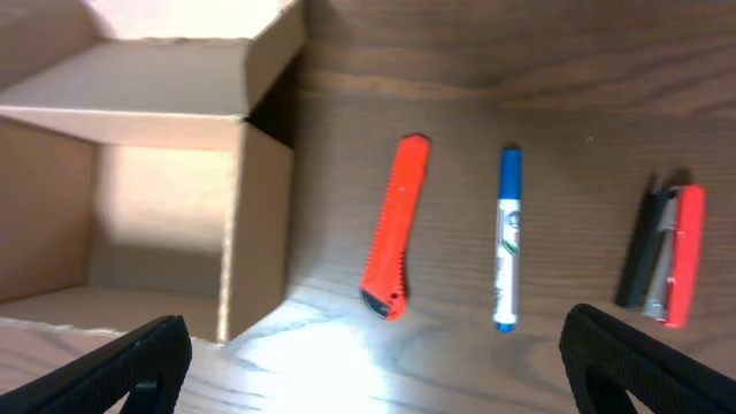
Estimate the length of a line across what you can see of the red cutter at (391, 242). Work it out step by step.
Real size ≈ 14.5 cm
Opposite edges: (380, 316), (407, 135)
Apparent size = √((407 − 380)² + (316 − 135)²) = 183 px
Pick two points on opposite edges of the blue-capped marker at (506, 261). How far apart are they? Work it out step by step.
Real size ≈ 13.9 cm
Opposite edges: (505, 331), (510, 149)
Apparent size = √((510 − 505)² + (331 − 149)²) = 182 px
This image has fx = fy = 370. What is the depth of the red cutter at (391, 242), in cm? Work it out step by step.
Depth = focal length × real size ÷ apparent size = 370 × 14.5 ÷ 183 = 29.3 cm
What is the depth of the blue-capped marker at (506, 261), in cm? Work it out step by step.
Depth = focal length × real size ÷ apparent size = 370 × 13.9 ÷ 182 = 28.3 cm
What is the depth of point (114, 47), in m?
0.32
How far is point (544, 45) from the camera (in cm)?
29.9
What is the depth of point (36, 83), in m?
0.27
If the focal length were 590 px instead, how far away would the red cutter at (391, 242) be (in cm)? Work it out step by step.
Depth = focal length × real size ÷ apparent size = 590 × 14.5 ÷ 183 = 46.7 cm
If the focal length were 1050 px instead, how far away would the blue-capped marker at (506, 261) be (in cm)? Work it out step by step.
Depth = focal length × real size ÷ apparent size = 1050 × 13.9 ÷ 182 = 80.2 cm
